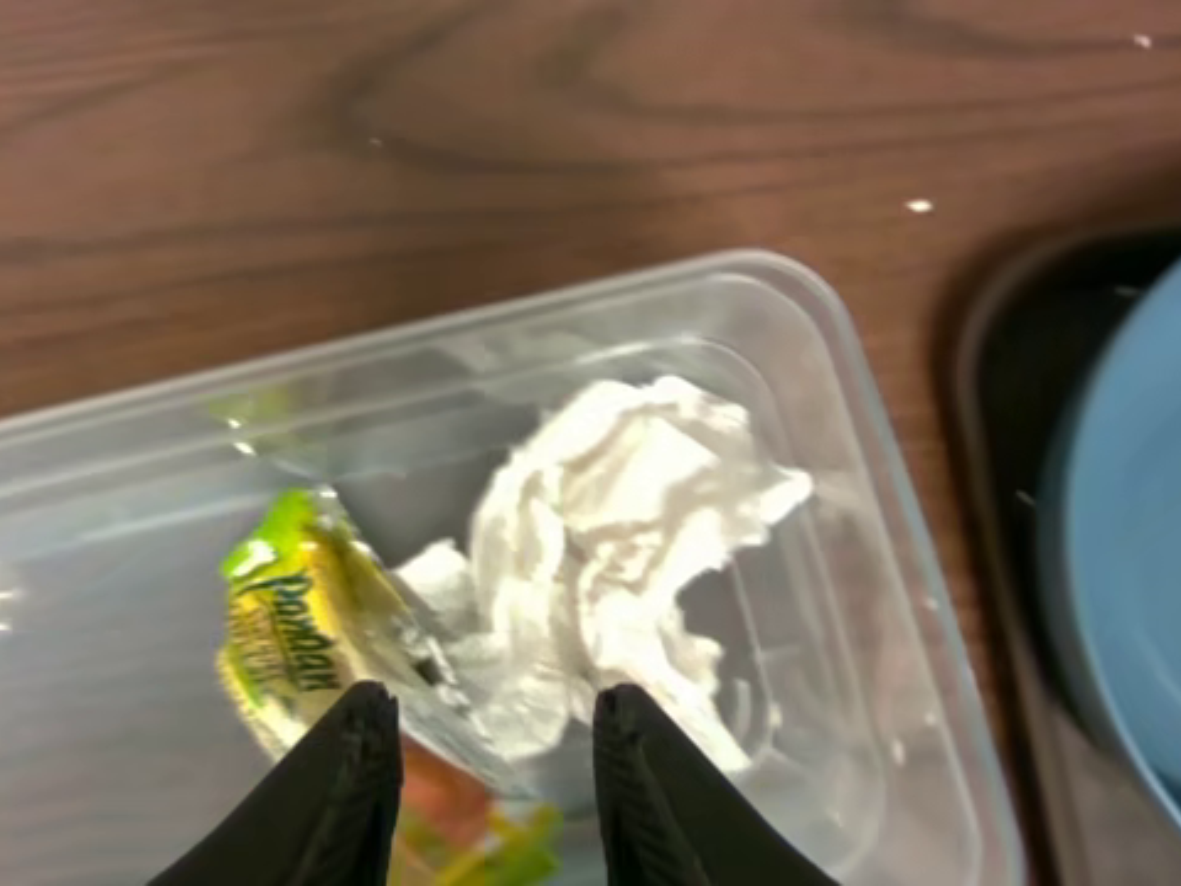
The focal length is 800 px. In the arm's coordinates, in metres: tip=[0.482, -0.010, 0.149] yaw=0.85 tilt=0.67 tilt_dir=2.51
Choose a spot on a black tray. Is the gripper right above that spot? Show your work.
Black tray: pixel (1044, 318)
Where the gripper would land: (518, 665)
Gap right in the image ≈ 0.166 m
Gap up in the image ≈ 0.105 m
Image right, in the arm's axes = (cos(yaw), sin(yaw)) = (cos(0.85), sin(0.85)) = (0.660, 0.751)
Image up, in the arm's axes = (-sin(yaw), cos(yaw)) = (-0.751, 0.660)
Move = gap right * image right + gap up * image up = 0.166 * (0.660, 0.751) + 0.105 * (-0.751, 0.660) = (0.031, 0.194) m
Goal = tip + move = (0.482, -0.010) + (0.031, 0.194) = (0.513, 0.184) m
Length of the move = sqrt(0.031^2 + 0.194^2) = 0.196 m
Lined up (within 0.02 m)? 0.196 >= 0.02, so no
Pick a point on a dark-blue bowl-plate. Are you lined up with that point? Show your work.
Dark-blue bowl-plate: pixel (1155, 537)
Where the gripper would land: (518, 665)
Gap right in the image ≈ 0.187 m
Gap up in the image ≈ 0.036 m
Image right, in the arm's axes = (cos(yaw), sin(yaw)) = (cos(0.85), sin(0.85)) = (0.660, 0.751)
Image up, in the arm's axes = (-sin(yaw), cos(yaw)) = (-0.751, 0.660)
Move = gap right * image right + gap up * image up = 0.187 * (0.660, 0.751) + 0.036 * (-0.751, 0.660) = (0.096, 0.164) m
Goal = tip + move = (0.482, -0.010) + (0.096, 0.164) = (0.578, 0.154) m
Length of the move = sqrt(0.096^2 + 0.164^2) = 0.190 m
Lined up (within 0.02 m)? 0.190 >= 0.02, so no
